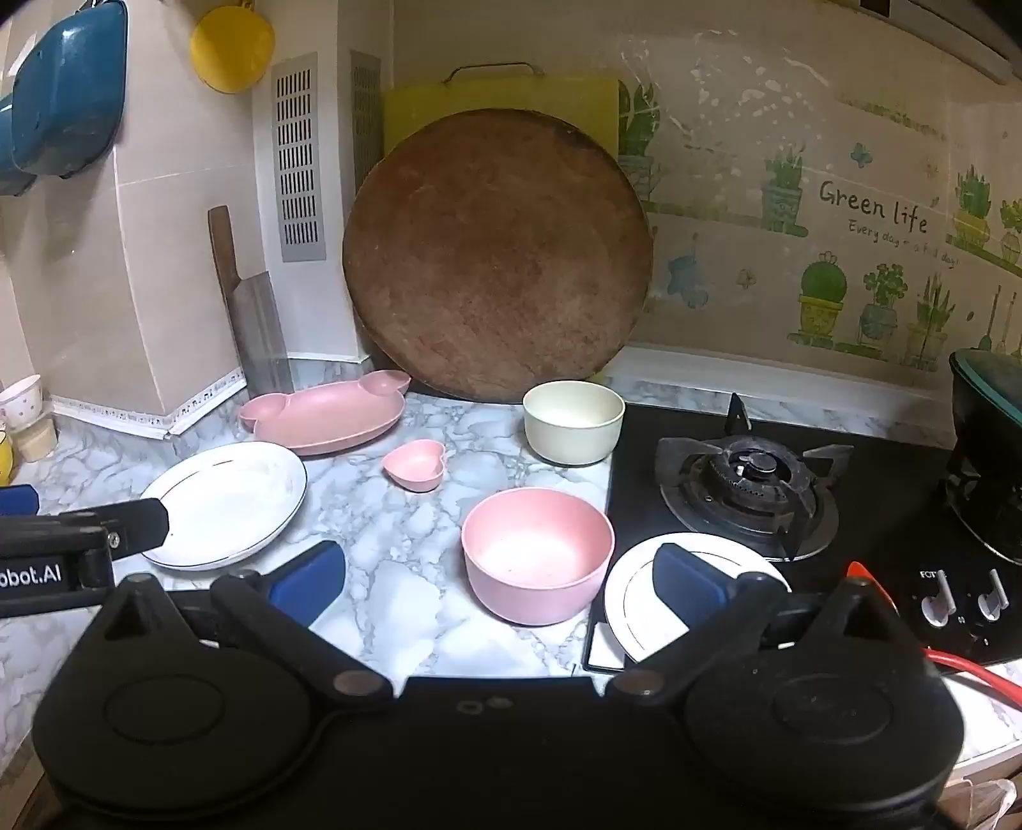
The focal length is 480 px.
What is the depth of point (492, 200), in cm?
48.9
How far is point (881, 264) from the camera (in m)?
0.497
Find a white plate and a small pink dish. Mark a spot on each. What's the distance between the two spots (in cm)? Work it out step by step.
White plate: at (228, 500), depth ≈ 45.6 cm
Small pink dish: at (416, 465), depth ≈ 50.7 cm
Offset across the image ≈ 21.0 cm
Depth offset = 50.7 − 45.6 = 5.1 cm
Distance = √(offset across the image² + depth offset²) = √(21.0² + 5.1²) = 21.6 cm
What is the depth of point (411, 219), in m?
0.512
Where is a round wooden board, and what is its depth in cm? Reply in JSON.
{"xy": [498, 243], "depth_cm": 51.7}
